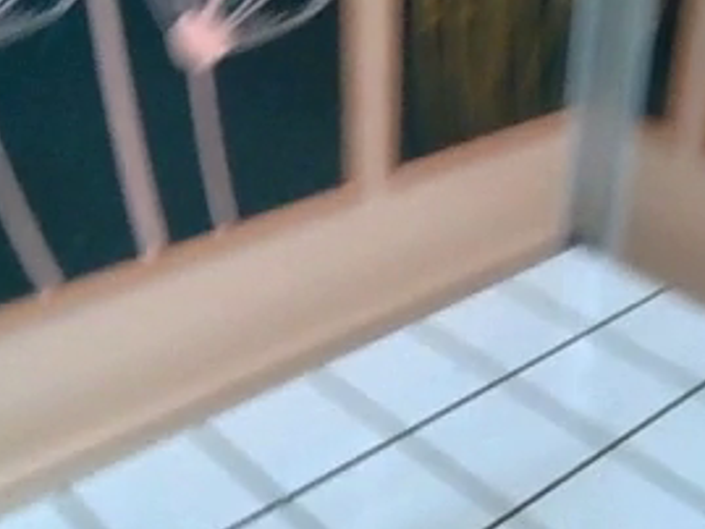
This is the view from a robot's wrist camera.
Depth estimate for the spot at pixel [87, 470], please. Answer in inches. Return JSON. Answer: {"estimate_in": 26.5}
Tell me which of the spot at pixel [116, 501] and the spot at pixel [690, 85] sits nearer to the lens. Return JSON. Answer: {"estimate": "spot at pixel [116, 501]"}
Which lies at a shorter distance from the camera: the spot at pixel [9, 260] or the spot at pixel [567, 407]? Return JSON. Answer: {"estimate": "spot at pixel [9, 260]"}
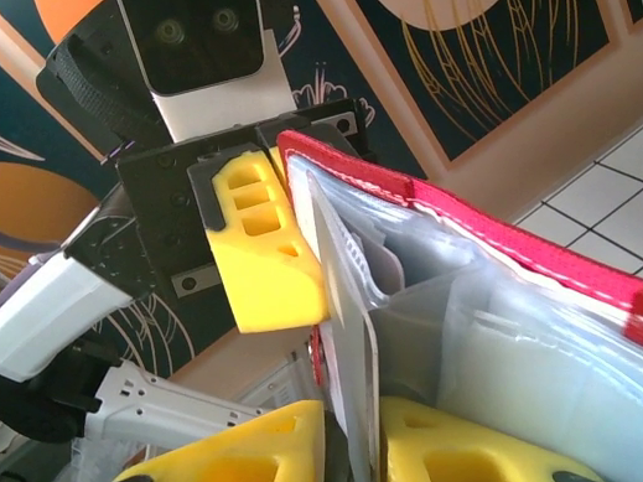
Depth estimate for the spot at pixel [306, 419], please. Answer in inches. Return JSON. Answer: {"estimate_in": 3.1}
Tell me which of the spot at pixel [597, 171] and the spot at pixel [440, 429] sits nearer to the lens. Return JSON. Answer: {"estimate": "spot at pixel [440, 429]"}
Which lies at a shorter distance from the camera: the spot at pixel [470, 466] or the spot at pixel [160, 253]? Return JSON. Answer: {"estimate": "spot at pixel [470, 466]"}
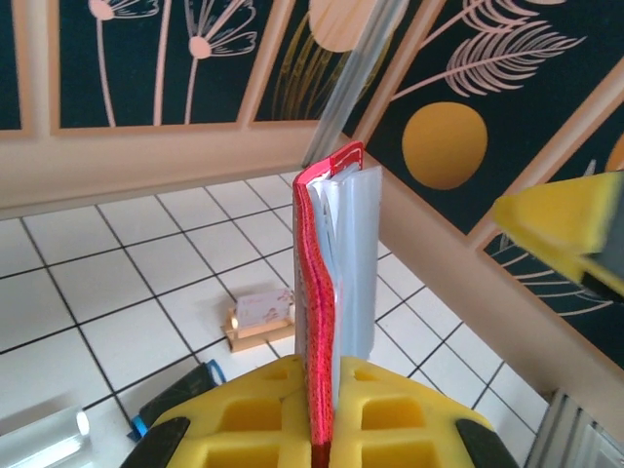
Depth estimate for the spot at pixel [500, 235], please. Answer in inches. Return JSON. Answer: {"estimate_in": 29.5}
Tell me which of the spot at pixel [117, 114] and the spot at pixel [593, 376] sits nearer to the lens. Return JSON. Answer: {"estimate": "spot at pixel [117, 114]"}
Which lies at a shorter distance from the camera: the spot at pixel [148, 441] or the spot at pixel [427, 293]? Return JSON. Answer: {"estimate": "spot at pixel [148, 441]"}
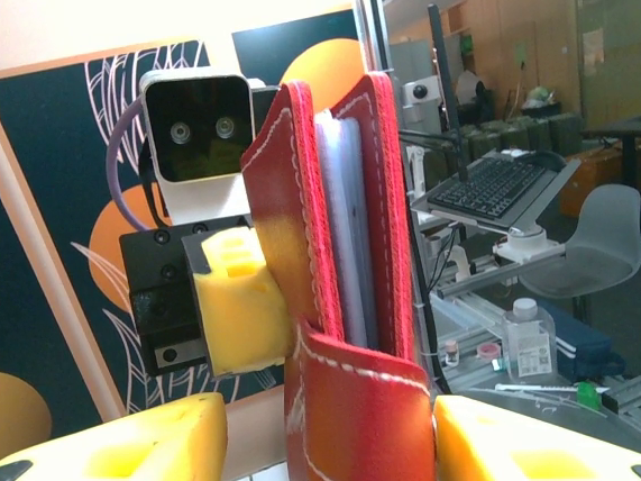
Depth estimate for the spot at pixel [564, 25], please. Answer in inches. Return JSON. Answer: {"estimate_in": 148.8}
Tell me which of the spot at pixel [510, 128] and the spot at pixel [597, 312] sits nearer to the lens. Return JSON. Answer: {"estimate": "spot at pixel [597, 312]"}
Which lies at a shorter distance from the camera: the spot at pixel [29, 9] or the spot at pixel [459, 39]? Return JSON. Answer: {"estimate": "spot at pixel [29, 9]"}
